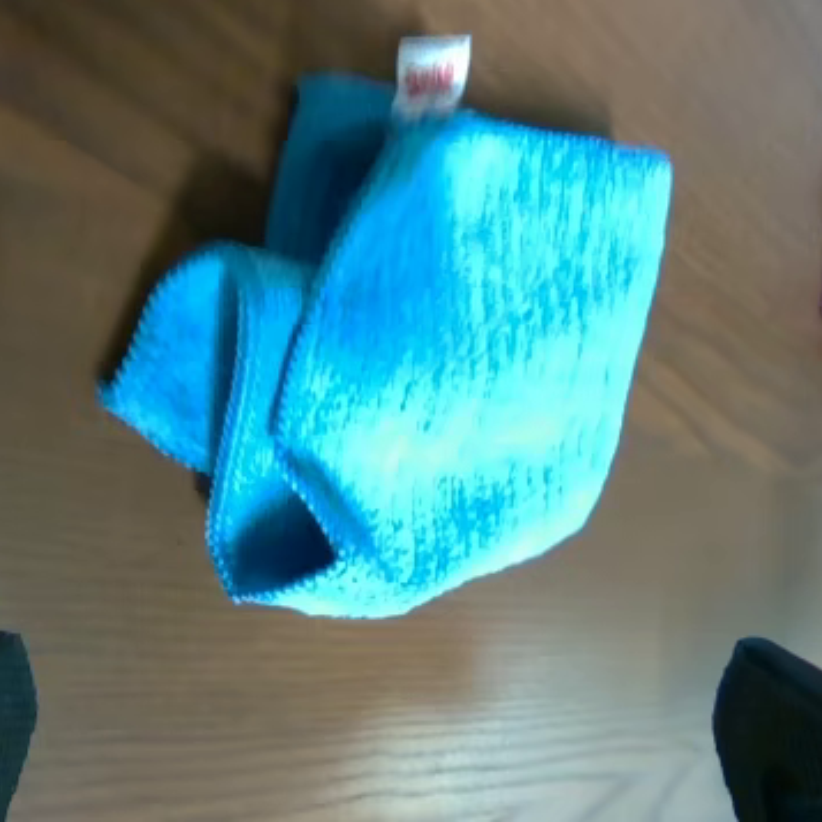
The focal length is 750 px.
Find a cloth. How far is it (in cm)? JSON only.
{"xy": [385, 376], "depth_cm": 17.8}
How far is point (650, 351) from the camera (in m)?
0.330
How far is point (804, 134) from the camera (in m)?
0.385
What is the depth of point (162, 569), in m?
0.194
